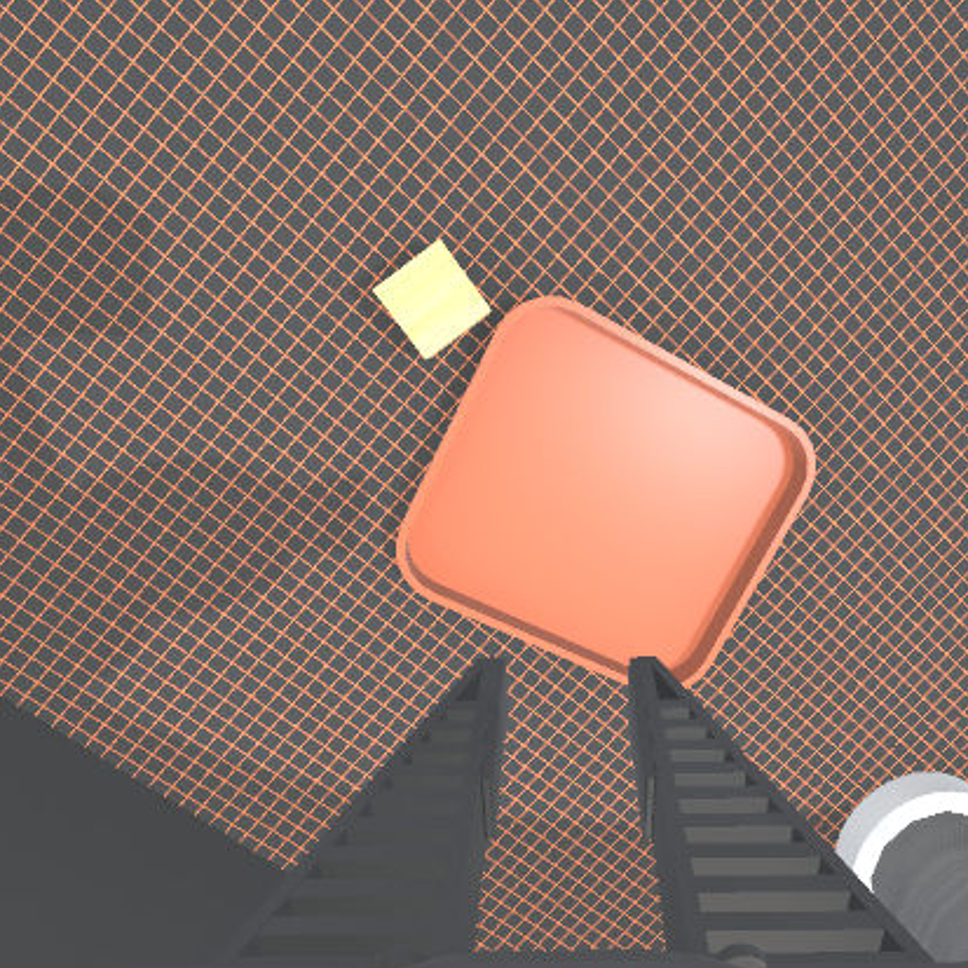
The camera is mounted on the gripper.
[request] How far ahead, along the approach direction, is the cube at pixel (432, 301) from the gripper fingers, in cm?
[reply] 15.5 cm
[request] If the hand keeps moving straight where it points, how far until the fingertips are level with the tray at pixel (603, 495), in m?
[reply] 0.174 m
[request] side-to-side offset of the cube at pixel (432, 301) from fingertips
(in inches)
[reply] 1.9 in to the left
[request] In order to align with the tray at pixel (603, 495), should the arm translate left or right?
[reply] right
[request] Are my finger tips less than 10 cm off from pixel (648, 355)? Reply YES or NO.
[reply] NO
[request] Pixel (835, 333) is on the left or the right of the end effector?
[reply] right
